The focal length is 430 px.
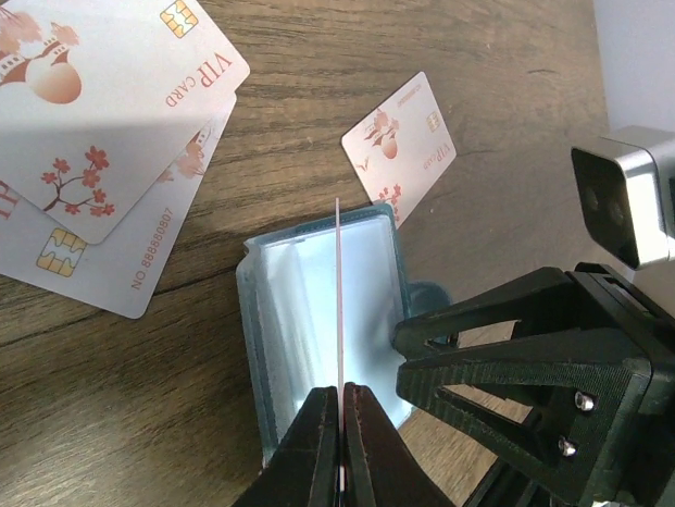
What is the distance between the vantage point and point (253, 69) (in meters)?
0.160

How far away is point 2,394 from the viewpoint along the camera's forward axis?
10.3cm

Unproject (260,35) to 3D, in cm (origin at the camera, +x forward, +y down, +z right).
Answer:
(16.3, -8.4, -3.0)

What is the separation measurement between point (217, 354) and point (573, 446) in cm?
12.8

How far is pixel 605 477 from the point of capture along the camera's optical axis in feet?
0.481

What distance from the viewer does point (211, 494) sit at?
13.9 cm

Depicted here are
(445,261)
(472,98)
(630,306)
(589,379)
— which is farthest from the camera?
(472,98)

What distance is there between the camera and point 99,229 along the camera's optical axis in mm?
119

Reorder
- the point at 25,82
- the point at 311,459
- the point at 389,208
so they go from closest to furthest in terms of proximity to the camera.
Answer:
the point at 311,459
the point at 25,82
the point at 389,208

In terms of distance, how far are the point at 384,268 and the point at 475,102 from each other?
156 millimetres

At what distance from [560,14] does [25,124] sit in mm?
469

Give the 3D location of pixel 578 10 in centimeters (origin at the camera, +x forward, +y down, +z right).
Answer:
(45.6, -26.2, 26.1)

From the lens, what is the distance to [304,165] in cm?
17.5

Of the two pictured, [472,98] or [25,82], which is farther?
[472,98]

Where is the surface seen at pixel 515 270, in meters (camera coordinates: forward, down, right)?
(0.312, 0.012, 0.131)

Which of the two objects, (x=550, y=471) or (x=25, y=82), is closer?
(x=25, y=82)

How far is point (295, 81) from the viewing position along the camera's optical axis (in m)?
0.174

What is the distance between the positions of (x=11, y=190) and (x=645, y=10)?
0.663 meters

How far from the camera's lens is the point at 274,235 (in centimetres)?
15.9

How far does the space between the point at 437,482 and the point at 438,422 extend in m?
0.032

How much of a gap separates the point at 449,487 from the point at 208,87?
0.236m

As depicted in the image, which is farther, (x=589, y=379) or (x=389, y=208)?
(x=389, y=208)

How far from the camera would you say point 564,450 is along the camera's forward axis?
148 millimetres
